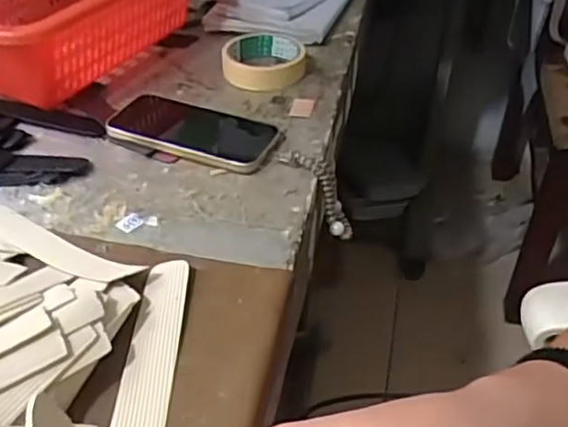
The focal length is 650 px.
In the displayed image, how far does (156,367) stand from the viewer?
42.0cm

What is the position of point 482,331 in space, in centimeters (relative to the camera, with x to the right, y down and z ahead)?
(43.3, 25.7, 141.8)

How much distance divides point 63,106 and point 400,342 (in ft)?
3.023

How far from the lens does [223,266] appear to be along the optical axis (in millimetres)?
505

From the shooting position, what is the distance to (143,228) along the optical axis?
53.6 centimetres

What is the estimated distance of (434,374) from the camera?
1354 mm

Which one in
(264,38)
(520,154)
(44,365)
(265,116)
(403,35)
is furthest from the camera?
(520,154)

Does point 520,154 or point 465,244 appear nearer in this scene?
point 465,244

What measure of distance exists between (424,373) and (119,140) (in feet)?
3.054

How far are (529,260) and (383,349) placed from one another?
13.52 inches

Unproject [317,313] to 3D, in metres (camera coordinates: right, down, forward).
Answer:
(0.067, 0.203, 1.313)

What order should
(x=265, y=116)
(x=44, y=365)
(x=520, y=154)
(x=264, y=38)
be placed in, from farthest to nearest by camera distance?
(x=520, y=154), (x=264, y=38), (x=265, y=116), (x=44, y=365)

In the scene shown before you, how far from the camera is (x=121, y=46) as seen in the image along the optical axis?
727mm

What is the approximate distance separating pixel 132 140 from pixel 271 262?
0.205 metres

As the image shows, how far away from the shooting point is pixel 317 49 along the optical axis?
2.577ft

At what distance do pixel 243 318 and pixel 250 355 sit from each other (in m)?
0.034

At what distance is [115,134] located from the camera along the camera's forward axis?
0.624 meters

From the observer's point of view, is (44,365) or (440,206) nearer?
(44,365)

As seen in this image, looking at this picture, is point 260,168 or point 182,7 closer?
point 260,168

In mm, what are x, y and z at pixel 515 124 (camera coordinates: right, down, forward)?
(586, -225, 1654)

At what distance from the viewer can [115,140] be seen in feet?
2.056

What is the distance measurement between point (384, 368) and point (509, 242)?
1.612 ft

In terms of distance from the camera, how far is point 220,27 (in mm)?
816
